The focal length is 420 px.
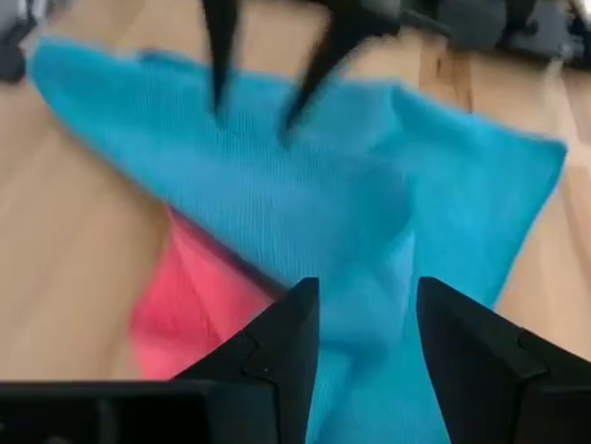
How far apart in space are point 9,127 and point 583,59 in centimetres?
46.2

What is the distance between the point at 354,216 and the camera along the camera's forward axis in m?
0.231

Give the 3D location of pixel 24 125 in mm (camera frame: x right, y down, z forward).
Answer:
(-167, -60, 274)

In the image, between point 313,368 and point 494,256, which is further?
point 494,256

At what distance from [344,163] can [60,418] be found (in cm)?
22.8

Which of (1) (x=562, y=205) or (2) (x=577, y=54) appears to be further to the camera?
(2) (x=577, y=54)

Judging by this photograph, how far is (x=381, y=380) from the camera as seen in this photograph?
0.621ft

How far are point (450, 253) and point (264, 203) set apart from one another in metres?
0.114

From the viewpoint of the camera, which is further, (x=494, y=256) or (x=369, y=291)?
(x=494, y=256)

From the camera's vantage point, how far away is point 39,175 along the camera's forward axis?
0.254 meters

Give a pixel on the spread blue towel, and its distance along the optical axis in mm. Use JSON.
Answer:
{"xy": [351, 181], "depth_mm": 245}

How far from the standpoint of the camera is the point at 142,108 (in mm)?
260

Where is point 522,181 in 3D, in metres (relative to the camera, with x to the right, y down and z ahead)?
(0.159, -0.028, 0.276)

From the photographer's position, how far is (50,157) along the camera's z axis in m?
0.262

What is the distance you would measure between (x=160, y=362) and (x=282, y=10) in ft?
1.022

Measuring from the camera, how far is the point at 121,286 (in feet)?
0.725

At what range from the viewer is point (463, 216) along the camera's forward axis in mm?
256

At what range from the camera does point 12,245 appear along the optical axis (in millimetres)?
229
